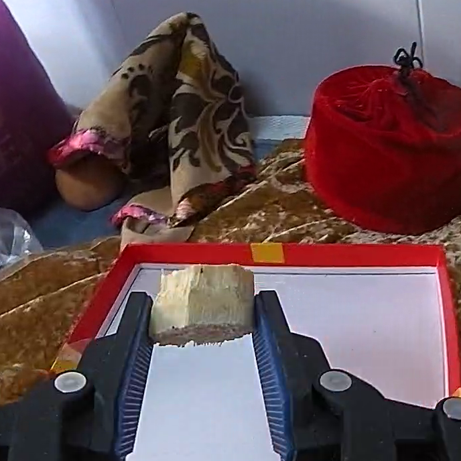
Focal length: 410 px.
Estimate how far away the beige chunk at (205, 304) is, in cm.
10.8
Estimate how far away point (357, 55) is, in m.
0.40
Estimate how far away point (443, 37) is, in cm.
33.6
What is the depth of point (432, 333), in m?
0.23
